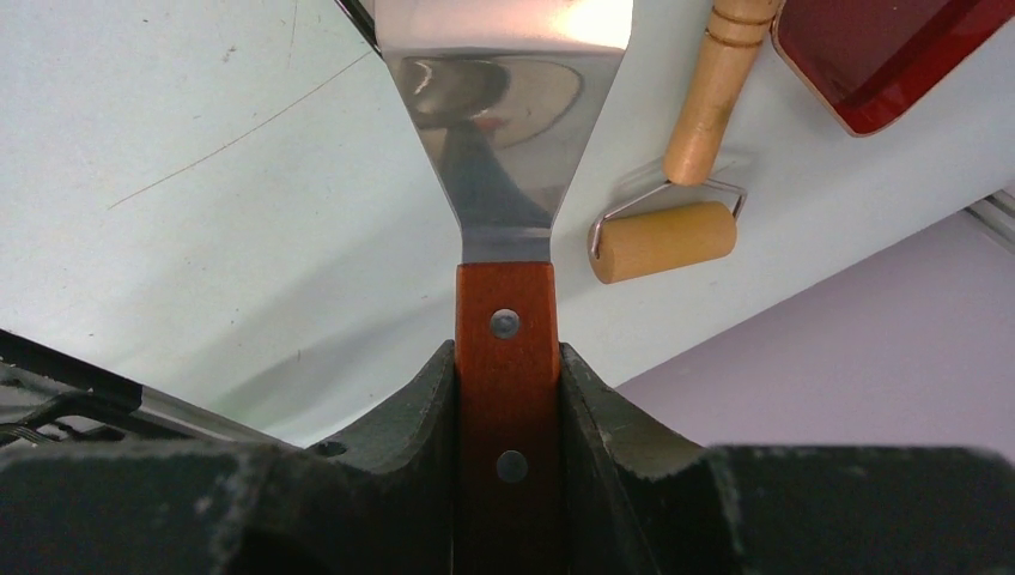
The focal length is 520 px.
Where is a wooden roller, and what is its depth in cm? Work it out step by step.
Location: (654, 242)
Opposite edges: (597, 254), (735, 223)
Apparent size = sqrt((735 - 597)^2 + (254 - 223)^2) = 141 px
True size ≈ 9.7 cm
Depth = focal length * true size / apparent size = 520 * 9.7 / 141 = 35.8 cm
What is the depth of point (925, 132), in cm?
39.3
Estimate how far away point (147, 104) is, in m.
0.202
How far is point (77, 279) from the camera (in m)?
0.247
